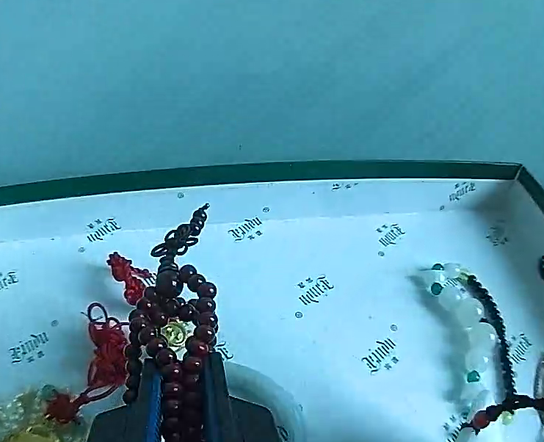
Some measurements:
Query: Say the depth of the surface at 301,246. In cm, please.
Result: 22.3
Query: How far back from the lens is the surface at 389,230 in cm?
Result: 23.8
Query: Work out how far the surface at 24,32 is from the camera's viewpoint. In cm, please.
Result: 18.0
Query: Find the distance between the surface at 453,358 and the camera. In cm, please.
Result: 18.6
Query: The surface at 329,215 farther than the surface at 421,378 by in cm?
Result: 6.0
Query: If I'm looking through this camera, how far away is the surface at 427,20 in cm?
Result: 22.6
